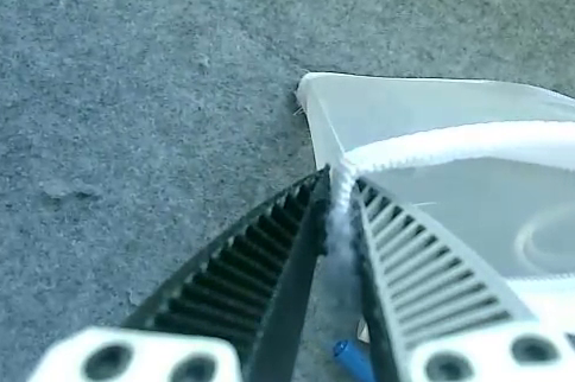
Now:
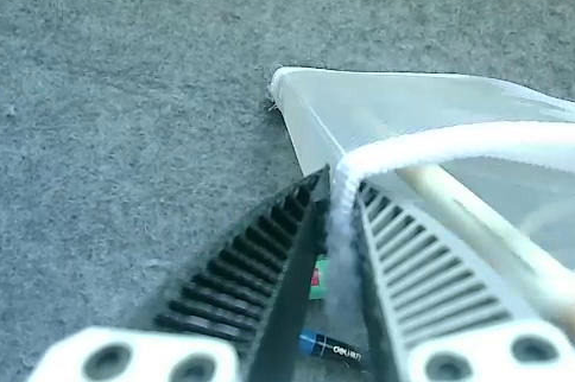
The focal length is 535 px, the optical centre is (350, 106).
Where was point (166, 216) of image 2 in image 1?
hidden
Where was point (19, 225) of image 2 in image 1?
[173, 168]
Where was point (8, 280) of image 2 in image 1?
[144, 214]
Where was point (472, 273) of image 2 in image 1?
on the gripper
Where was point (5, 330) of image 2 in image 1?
[123, 259]
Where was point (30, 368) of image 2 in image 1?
[131, 304]
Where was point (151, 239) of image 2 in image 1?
hidden
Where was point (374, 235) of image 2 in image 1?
on the gripper
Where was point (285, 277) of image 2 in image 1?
on the gripper
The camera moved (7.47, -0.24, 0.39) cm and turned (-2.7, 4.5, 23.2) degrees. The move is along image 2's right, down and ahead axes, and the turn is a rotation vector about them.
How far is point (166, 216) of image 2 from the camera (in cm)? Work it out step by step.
Match in image 1: hidden, so can't triangulate
Depth by eye ≈ 29.4 cm
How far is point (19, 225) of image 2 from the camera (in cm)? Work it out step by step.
Match in image 1: (173, 168)
Lens distortion: small
With the camera's turn undone = (173, 168) rotated by (2.7, -4.5, -23.2) degrees = (163, 219)
Parallax in x = 163 - 19 = 144 px
Pixels from centre = 163 - 350 = -187 px
Depth = (focal length * move right - pixels from centre * move ahead) / parallax = (535 * 7.47 - (-187) * 0.39) / 144 = (3996.45 - (-72.93)) / 144 = 4069.38 / 144 = 28.3 cm
